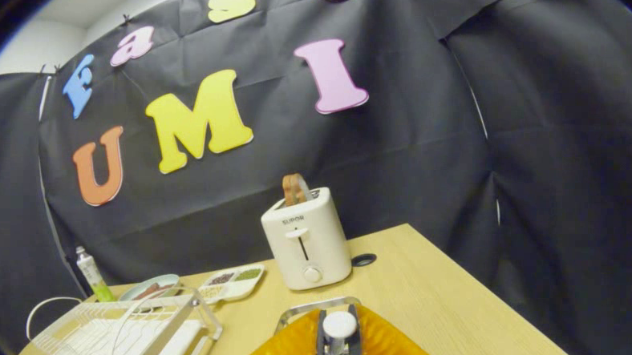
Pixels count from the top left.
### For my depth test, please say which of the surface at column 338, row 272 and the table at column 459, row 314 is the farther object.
surface at column 338, row 272

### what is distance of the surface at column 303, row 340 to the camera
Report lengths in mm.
92

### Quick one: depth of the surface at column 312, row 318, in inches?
4.5

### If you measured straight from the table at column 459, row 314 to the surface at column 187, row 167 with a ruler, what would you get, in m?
0.800

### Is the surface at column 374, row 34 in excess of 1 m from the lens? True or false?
false

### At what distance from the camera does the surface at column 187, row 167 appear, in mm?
740

